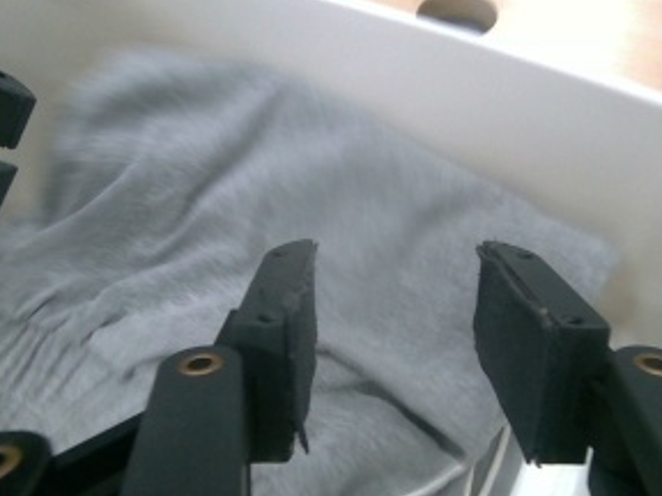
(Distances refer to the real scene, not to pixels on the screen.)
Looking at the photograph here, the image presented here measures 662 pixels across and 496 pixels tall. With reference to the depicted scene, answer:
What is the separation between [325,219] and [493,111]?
0.232 ft

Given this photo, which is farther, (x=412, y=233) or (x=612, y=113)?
(x=412, y=233)

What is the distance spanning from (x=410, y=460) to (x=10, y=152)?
0.668 feet

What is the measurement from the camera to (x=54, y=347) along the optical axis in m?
0.175

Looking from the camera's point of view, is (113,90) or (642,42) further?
(642,42)

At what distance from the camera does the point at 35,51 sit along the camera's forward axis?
0.209 metres

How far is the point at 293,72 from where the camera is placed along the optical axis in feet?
0.661

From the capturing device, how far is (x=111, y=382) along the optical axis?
161 mm

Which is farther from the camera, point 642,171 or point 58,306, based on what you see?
point 58,306

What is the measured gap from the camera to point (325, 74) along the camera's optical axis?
19.4cm

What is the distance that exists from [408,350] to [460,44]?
9.8cm

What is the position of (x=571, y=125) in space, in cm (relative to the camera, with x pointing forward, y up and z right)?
(15.4, 3.9, 7.6)

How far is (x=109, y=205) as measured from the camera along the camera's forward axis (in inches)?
7.89

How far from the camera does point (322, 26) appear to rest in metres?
0.179

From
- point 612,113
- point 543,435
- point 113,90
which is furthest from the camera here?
point 113,90

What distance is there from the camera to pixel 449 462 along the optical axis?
0.149 meters

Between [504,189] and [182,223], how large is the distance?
124 millimetres

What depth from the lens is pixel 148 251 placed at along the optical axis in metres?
0.197

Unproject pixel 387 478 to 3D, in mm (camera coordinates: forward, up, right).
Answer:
(146, -68, 17)

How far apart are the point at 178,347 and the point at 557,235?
130mm

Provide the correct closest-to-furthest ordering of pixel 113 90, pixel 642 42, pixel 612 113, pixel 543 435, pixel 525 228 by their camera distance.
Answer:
pixel 543 435
pixel 612 113
pixel 525 228
pixel 113 90
pixel 642 42

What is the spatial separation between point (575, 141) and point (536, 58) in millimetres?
30

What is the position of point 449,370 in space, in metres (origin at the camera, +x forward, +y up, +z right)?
(0.150, -0.037, 0.036)
